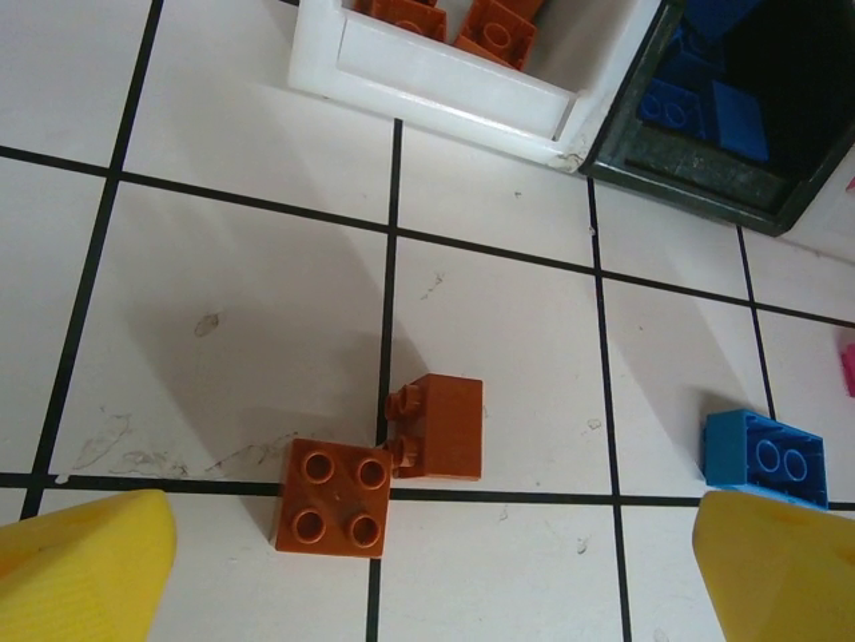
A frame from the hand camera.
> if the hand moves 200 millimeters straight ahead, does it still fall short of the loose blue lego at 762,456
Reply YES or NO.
NO
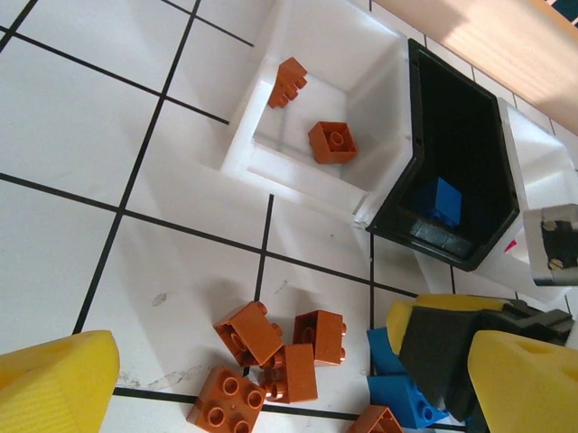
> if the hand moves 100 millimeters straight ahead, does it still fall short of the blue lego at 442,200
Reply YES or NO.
YES
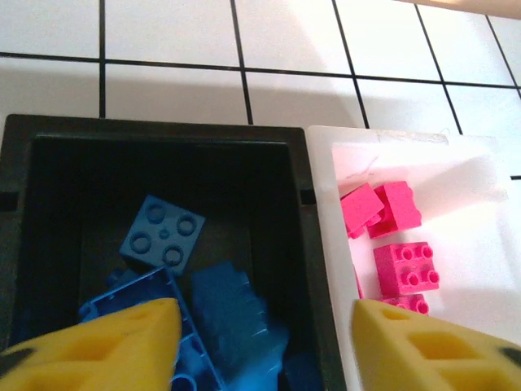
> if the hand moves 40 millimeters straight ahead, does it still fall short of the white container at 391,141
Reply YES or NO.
YES
